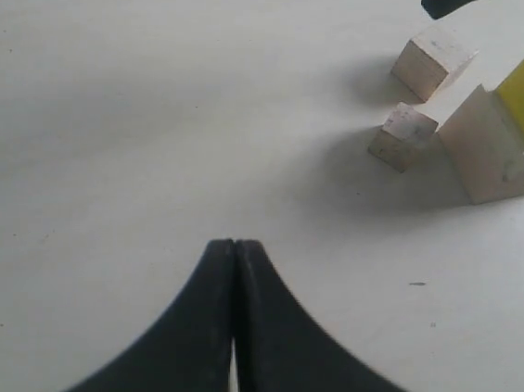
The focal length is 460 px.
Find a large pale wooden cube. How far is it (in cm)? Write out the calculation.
Position in the image: (488, 147)
Edge pixels: (465, 101), (512, 197)
Size in the image = sqrt((512 - 465)^2 + (197 - 101)^2) = 107 px
True size: about 9.5 cm
Distance = focal length * true size / size in the image = 460 * 9.5 / 107 = 40.8 cm
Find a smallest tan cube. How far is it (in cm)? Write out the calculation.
Position in the image: (407, 131)
Edge pixels: (386, 162), (419, 113)
Size in the image = sqrt((419 - 386)^2 + (162 - 113)^2) = 59 px
True size: about 5.3 cm
Distance = focal length * true size / size in the image = 460 * 5.3 / 59 = 41.3 cm
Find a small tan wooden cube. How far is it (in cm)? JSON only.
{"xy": [432, 61], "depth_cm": 43.5}
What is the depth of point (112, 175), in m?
0.406
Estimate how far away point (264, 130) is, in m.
0.440
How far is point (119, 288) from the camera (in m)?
0.360
